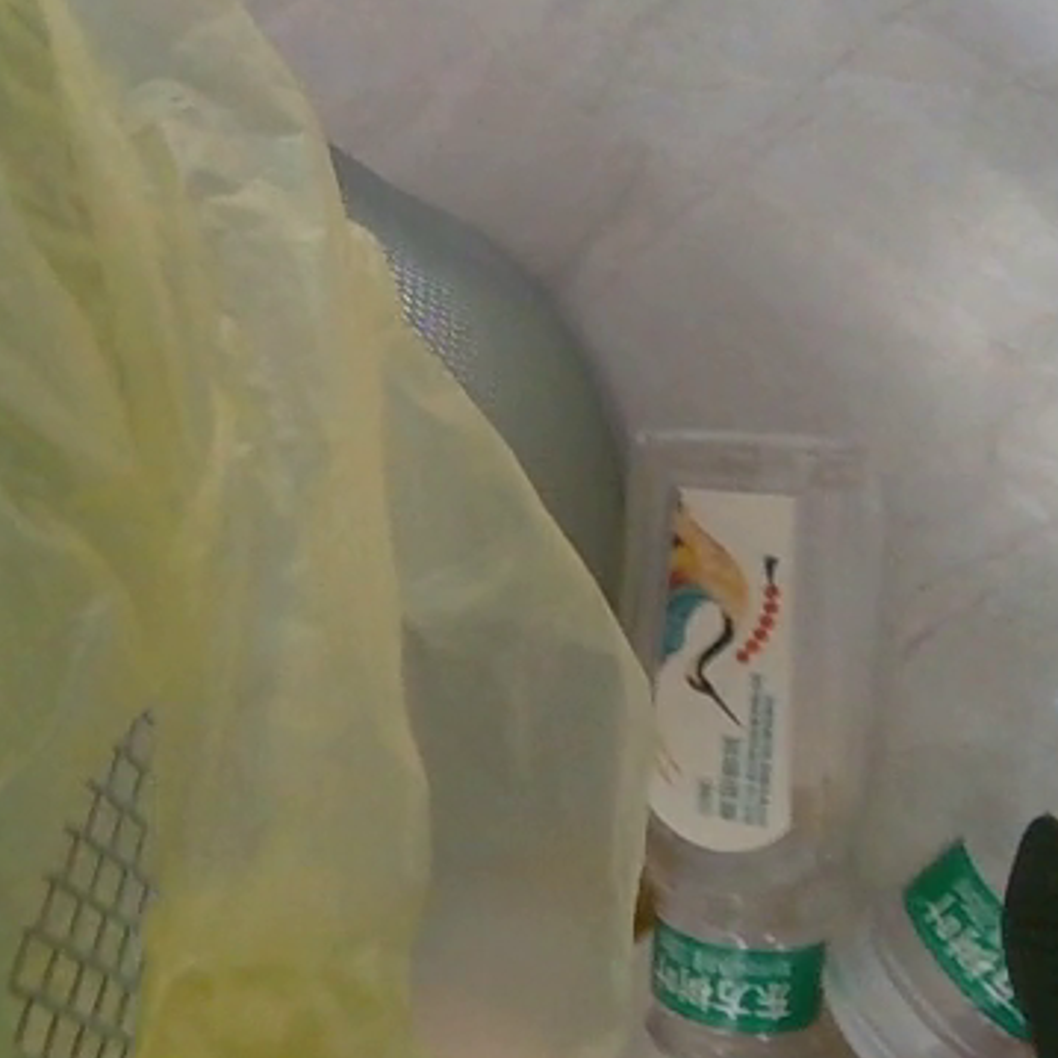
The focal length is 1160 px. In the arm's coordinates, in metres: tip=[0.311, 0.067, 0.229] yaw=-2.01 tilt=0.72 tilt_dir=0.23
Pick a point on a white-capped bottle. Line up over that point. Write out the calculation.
White-capped bottle: at (755, 529)
Going straight down, the gripper lands at: (916, 652)
Offset right in the picture ≈ -0.023 m
Offset up in the picture ≈ 0.030 m
Picture right, in the arm's axes = (cos(yaw), sin(yaw)) = (cos(-2.01), sin(-2.01)) = (-0.425, -0.905)
Picture up, in the arm's axes = (-sin(yaw), cos(yaw)) = (0.905, -0.425)
Move = offset right × picture right + offset up × picture up = -0.023 × (-0.425, -0.905) + 0.030 × (0.905, -0.425) = (0.037, 0.008) m
Goal = tip + move = (0.311, 0.067) + (0.037, 0.008) = (0.348, 0.075) m
Length of the move = √(0.037² + 0.008²) = 0.038 m
Lined up before moving (within 0.02 m)? 0.038 ≥ 0.02, so no
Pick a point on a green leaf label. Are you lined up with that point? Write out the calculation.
Green leaf label: at (950, 906)
Going straight down, the gripper lands at: (916, 652)
Offset right in the picture ≈ 0.009 m
Offset up in the picture ≈ -0.051 m
Picture right, in the arm's axes = (cos(yaw), sin(yaw)) = (cos(-2.01), sin(-2.01)) = (-0.425, -0.905)
Picture up, in the arm's axes = (-sin(yaw), cos(yaw)) = (0.905, -0.425)
Move = offset right × picture right + offset up × picture up = 0.009 × (-0.425, -0.905) + (-0.051) × (0.905, -0.425) = (-0.050, 0.014) m
Goal = tip + move = (0.311, 0.067) + (-0.050, 0.014) = (0.261, 0.081) m
Length of the move = √((-0.050)² + 0.014²) = 0.052 m
Lined up (within 0.02 m)? 0.052 ≥ 0.02, so no
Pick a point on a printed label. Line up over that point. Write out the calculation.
Printed label: at (720, 679)
Going straight down, the gripper lands at: (916, 652)
Offset right in the picture ≈ -0.032 m
Offset up in the picture ≈ -0.002 m
Picture right, in the arm's axes = (cos(yaw), sin(yaw)) = (cos(-2.01), sin(-2.01)) = (-0.425, -0.905)
Picture up, in the arm's axes = (-sin(yaw), cos(yaw)) = (0.905, -0.425)
Move = offset right × picture right + offset up × picture up = -0.032 × (-0.425, -0.905) + (-0.002) × (0.905, -0.425) = (0.012, 0.030) m
Goal = tip + move = (0.311, 0.067) + (0.012, 0.030) = (0.323, 0.097) m
Length of the move = √(0.012² + 0.030²) = 0.032 m
Lined up before moving (within 0.02 m)? 0.032 ≥ 0.02, so no
